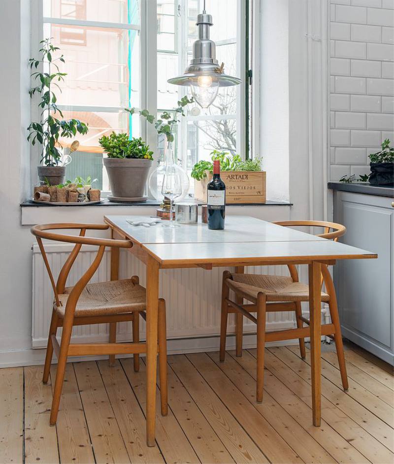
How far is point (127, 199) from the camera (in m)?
3.36
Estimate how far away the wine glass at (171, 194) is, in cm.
283.4
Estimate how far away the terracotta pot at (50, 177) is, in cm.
330.7
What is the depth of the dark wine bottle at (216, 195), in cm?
266.2
